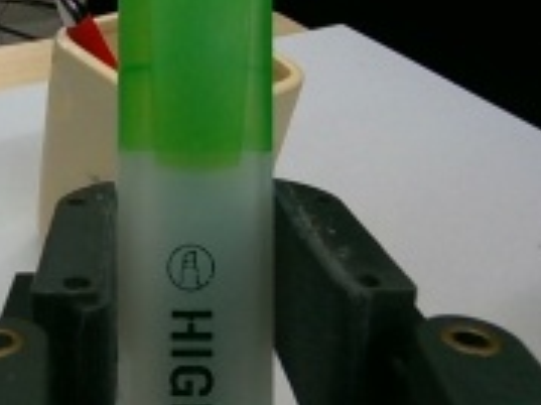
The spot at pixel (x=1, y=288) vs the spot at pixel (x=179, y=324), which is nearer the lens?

The spot at pixel (x=179, y=324) is nearer.

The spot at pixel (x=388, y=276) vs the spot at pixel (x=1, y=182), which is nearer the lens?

The spot at pixel (x=388, y=276) is nearer.

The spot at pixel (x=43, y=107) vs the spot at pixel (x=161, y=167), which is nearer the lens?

The spot at pixel (x=161, y=167) is nearer.

